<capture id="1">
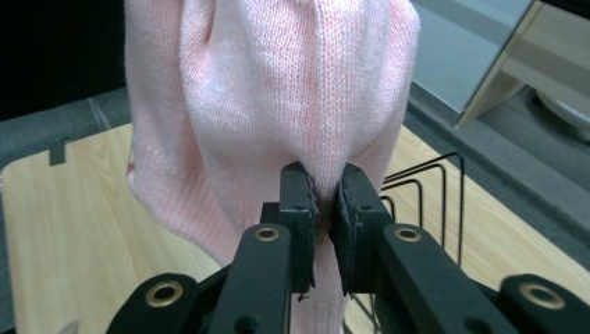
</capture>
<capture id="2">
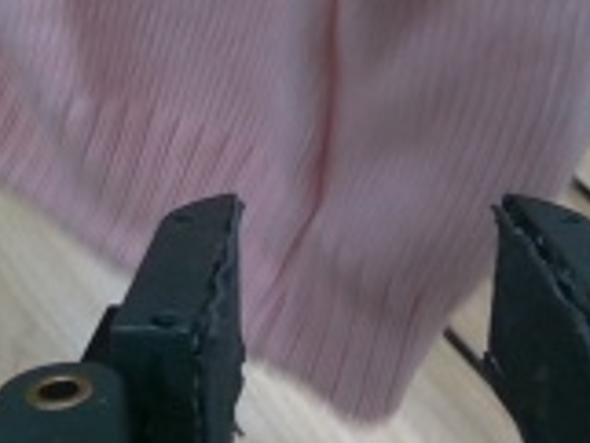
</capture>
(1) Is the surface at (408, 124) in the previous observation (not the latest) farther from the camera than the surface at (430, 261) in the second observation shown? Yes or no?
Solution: Yes
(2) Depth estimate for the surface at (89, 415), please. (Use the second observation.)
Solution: 6.5 cm
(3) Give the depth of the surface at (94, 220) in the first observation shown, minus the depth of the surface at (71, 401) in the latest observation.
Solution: 32.8 cm
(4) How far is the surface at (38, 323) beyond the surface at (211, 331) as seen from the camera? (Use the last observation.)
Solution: 20.7 cm
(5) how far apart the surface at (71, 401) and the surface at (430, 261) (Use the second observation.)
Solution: 8.7 cm
